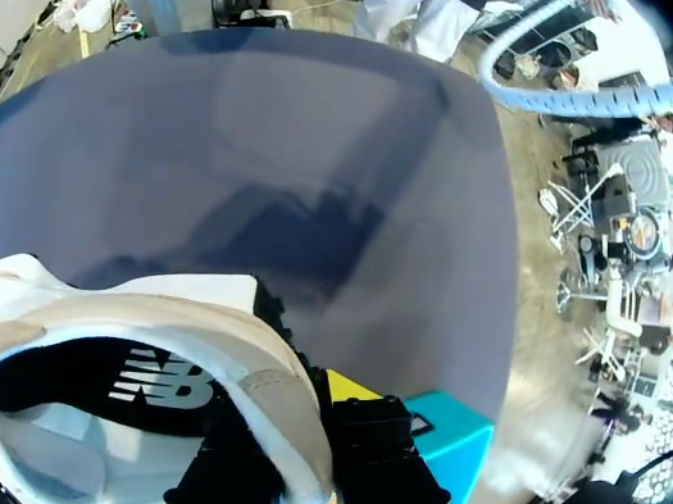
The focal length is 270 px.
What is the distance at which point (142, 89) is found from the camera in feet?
0.92

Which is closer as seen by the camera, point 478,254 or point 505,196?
point 478,254

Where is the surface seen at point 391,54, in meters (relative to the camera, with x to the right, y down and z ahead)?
(0.116, -0.381, 0.415)

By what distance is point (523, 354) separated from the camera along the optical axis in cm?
165.1

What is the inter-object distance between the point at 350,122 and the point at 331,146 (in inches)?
2.21

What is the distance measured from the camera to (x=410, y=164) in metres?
0.41

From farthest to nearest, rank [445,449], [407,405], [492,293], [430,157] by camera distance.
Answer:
1. [492,293]
2. [430,157]
3. [407,405]
4. [445,449]

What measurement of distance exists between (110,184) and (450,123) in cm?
57.5

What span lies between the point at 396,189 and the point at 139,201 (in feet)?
1.20

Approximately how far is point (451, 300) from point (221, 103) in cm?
47.3

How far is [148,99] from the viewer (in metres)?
0.28

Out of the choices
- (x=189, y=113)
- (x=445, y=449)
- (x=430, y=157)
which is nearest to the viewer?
(x=445, y=449)

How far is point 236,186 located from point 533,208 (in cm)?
220.9

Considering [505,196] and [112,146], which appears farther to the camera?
[505,196]

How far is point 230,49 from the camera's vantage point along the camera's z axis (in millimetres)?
322

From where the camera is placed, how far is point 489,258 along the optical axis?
18.17 inches

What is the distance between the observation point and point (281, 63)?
34.8cm

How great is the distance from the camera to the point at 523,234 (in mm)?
1640

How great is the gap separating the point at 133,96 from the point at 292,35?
0.920 ft

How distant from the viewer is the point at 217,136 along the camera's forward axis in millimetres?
318

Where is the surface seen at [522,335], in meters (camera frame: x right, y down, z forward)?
(1.428, 0.593, 1.633)

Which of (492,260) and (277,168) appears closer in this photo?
(277,168)

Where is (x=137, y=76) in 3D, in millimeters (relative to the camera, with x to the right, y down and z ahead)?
(-301, -289, 274)
